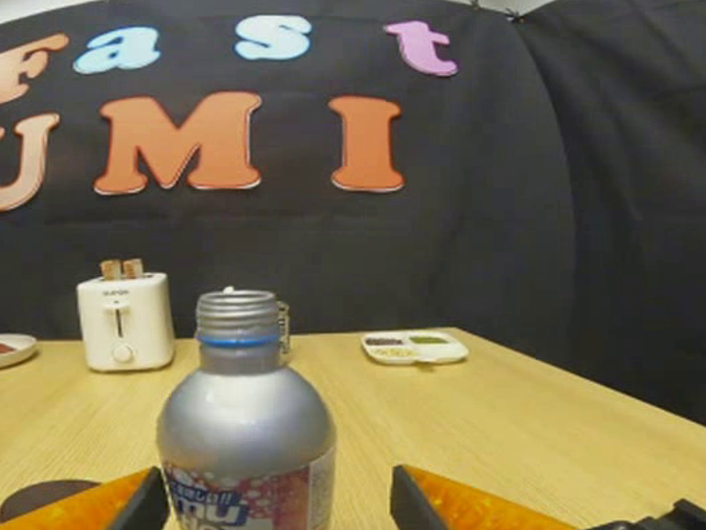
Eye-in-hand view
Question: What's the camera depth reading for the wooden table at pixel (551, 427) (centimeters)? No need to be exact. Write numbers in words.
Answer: thirty-seven centimetres

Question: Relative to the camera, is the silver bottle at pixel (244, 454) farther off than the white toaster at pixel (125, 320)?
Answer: no

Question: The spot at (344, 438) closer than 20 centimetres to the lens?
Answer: no

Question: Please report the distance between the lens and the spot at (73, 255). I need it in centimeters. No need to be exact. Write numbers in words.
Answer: eighty-three centimetres

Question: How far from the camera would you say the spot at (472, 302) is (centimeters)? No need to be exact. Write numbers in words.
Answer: ninety-seven centimetres

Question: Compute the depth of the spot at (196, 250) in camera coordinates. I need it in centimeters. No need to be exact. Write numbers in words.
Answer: eighty-eight centimetres

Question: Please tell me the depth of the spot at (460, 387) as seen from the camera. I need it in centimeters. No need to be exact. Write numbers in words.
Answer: fifty-three centimetres

